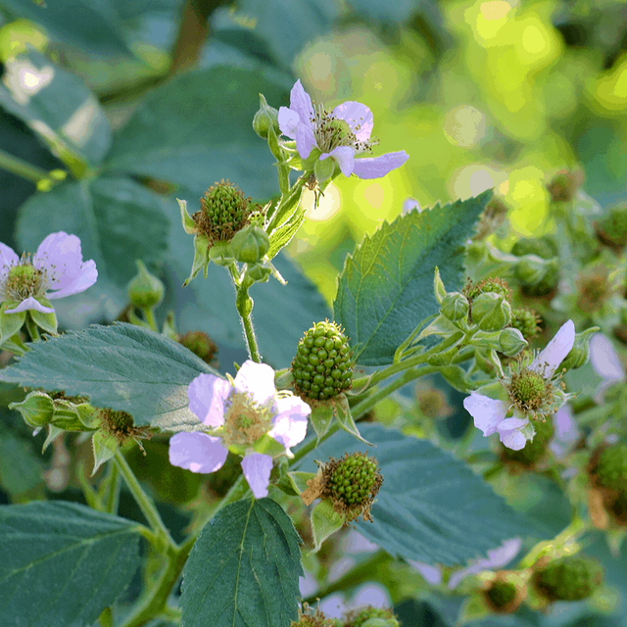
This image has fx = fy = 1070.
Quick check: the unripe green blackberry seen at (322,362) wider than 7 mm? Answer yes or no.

yes

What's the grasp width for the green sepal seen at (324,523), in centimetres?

I'd estimate 0.7 cm.

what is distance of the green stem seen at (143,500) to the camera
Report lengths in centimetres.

26.2 cm.

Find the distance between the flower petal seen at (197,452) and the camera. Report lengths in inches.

8.6 in from the camera.

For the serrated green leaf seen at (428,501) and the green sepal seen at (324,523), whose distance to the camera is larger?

The more distant is the serrated green leaf.

